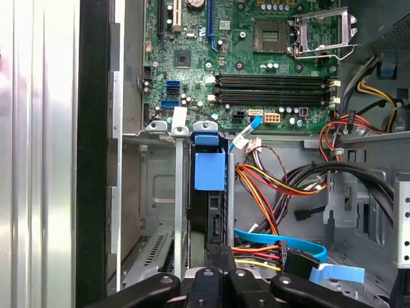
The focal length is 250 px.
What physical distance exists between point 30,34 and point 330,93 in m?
0.393

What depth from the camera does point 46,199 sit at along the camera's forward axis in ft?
1.100

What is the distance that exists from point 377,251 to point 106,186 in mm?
257

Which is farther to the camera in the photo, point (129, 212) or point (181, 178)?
point (129, 212)

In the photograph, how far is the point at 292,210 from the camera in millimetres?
336

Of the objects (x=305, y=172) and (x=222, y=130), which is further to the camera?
(x=222, y=130)

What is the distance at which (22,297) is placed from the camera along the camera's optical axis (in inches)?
13.19

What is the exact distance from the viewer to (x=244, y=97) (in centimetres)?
31.5

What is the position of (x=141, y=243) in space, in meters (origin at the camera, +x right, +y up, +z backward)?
(-0.080, -0.107, -0.318)

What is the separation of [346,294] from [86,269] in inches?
8.23

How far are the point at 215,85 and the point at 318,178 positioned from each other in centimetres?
17.0

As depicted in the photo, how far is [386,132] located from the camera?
1.004ft

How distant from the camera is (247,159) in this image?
326 mm

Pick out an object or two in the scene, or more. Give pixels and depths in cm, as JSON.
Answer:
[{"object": "disk", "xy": [208, 219], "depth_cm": 18.3}]

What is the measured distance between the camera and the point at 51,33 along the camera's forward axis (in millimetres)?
333

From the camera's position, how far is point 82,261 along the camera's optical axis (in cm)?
16.1

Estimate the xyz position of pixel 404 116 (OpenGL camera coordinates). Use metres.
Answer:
(0.264, 0.055, -0.331)
